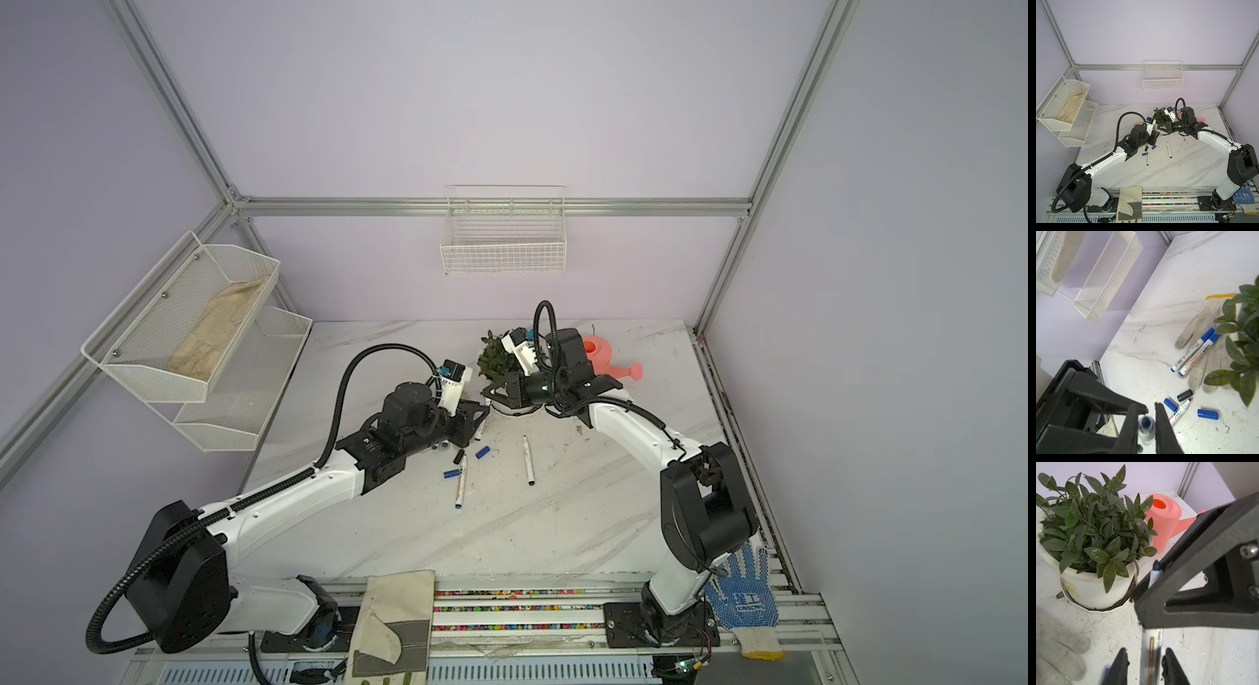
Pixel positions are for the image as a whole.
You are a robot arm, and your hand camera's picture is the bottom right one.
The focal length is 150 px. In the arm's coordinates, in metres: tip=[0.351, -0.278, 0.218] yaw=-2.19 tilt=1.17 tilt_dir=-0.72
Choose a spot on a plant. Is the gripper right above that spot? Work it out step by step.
Plant: pixel (1096, 531)
Spot straight below the gripper: (1146, 658)
Gap right in the image ≈ -0.058 m
Gap up in the image ≈ 0.126 m
Image right, in the arm's axes = (cos(yaw), sin(yaw)) = (cos(-2.19), sin(-2.19)) = (-0.580, -0.814)
Image up, in the arm's axes = (-sin(yaw), cos(yaw)) = (0.814, -0.580)
Move = gap right × image right + gap up × image up = -0.058 × (-0.580, -0.814) + 0.126 × (0.814, -0.580) = (0.136, -0.026) m
New position = tip + move = (0.351, -0.278) + (0.136, -0.026) = (0.487, -0.304) m
Length of the move = √(0.136² + (-0.026)²) = 0.138 m
Lined up (within 0.02 m)? 0.138 ≥ 0.02, so no
